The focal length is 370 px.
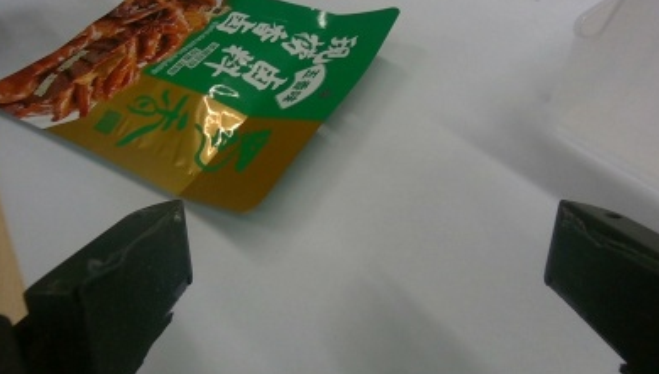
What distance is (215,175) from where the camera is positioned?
17.8 cm

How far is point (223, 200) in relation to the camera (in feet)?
0.528

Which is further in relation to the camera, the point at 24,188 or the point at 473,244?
the point at 24,188

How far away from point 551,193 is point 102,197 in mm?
222

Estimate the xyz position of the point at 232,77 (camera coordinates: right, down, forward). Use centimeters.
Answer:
(-5.7, -6.5, 21.7)

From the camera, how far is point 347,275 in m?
0.154

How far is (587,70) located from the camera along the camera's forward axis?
0.166 meters

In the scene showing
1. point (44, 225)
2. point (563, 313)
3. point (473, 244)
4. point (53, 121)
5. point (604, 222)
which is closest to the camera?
point (604, 222)

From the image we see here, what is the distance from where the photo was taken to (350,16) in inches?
9.42

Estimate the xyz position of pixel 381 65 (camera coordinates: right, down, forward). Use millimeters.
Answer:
(34, -80, 242)

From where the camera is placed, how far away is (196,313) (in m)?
0.148

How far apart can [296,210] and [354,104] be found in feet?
0.265

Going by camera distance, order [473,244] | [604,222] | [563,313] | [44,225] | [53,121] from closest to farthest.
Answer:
[604,222]
[563,313]
[473,244]
[44,225]
[53,121]

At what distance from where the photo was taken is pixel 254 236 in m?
0.168

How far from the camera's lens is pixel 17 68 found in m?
0.267

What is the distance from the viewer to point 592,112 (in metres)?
0.174

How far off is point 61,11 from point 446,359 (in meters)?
0.392

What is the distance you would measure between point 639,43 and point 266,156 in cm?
16.1

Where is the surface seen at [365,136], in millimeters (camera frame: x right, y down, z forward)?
(20, -28, 203)

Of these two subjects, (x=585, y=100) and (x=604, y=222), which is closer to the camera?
(x=604, y=222)

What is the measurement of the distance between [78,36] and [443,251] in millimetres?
302

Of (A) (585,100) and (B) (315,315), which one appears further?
(A) (585,100)

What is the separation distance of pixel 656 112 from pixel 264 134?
6.85 inches
